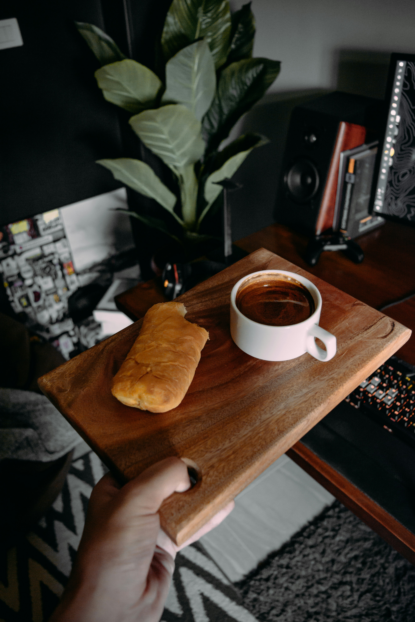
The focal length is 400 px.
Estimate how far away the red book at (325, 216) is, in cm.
112.6
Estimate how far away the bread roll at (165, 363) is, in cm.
59.3
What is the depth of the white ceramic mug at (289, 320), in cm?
60.8
